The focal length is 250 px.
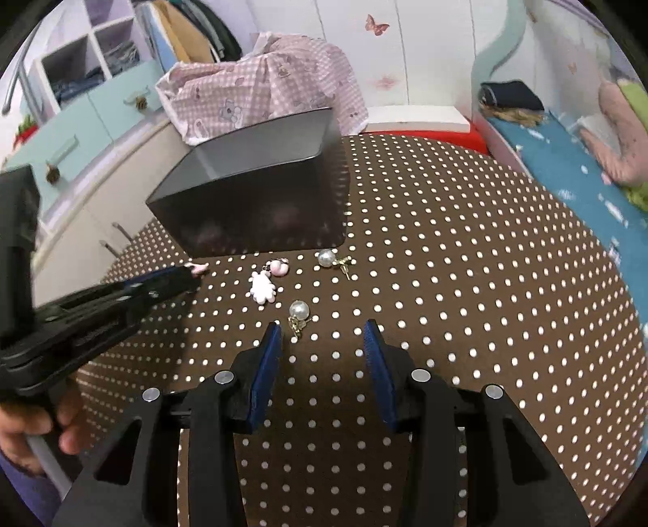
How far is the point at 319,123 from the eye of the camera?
0.15 meters

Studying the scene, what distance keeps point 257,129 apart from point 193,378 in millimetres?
194

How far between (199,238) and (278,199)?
0.08m

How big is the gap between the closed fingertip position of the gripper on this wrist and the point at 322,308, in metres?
0.02

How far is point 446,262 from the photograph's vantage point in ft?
0.47

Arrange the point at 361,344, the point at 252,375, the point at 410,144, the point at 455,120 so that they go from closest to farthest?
the point at 252,375, the point at 361,344, the point at 410,144, the point at 455,120

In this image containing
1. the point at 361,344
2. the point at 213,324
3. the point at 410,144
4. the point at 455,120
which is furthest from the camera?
the point at 455,120

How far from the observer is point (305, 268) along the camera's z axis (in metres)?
0.17

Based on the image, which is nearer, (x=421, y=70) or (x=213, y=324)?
(x=213, y=324)

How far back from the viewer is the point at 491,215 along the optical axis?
15.4cm

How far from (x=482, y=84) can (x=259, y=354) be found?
58.13 inches

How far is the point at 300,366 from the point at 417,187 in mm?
163

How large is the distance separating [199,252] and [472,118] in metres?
1.57

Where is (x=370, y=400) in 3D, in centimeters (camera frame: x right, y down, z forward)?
(2.5, 6.3, 10.7)

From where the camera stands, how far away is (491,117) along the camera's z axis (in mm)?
836

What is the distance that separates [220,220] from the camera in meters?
0.16

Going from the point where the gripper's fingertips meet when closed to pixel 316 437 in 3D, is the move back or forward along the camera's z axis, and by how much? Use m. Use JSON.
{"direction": "back", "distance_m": 0.028}

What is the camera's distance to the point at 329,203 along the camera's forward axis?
0.14 m

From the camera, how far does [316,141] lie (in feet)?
0.43

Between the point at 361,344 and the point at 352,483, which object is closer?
the point at 352,483

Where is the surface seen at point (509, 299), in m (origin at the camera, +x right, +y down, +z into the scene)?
(0.111, 0.017, 0.115)

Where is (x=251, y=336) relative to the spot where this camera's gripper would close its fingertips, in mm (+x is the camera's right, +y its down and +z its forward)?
(-42, 4, 15)

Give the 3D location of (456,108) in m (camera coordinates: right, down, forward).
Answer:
(0.787, -0.930, 1.057)

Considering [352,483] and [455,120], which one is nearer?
[352,483]

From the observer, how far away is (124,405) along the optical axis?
129 millimetres

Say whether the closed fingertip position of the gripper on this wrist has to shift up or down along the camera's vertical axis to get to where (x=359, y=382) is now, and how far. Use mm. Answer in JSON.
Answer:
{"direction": "down", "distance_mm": 19}
